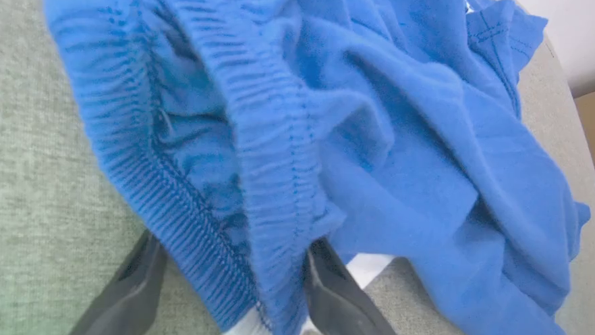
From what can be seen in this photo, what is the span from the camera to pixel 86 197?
78 millimetres

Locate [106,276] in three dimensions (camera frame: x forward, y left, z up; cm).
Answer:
(7.8, 4.9, -2.8)

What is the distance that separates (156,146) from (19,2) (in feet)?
0.17

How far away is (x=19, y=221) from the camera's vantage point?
0.07 metres

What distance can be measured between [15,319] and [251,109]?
7.4 cm

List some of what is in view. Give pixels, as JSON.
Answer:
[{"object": "gathered waistband", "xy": [260, 155]}]

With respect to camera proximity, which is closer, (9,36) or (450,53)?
(9,36)

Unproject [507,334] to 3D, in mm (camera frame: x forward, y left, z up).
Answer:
(166, -99, -79)

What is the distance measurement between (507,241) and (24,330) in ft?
0.60

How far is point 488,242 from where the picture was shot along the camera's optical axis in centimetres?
15.0

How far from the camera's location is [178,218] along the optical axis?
8.2 cm

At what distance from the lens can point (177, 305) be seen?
0.290 feet

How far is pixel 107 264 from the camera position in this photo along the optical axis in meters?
0.08

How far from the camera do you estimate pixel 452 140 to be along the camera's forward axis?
5.13 inches

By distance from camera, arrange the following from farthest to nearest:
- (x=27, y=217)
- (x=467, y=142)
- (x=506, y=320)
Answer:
(x=506, y=320), (x=467, y=142), (x=27, y=217)

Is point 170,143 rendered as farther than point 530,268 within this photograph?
No

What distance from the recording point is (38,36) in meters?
0.08

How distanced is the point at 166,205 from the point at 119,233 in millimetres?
16
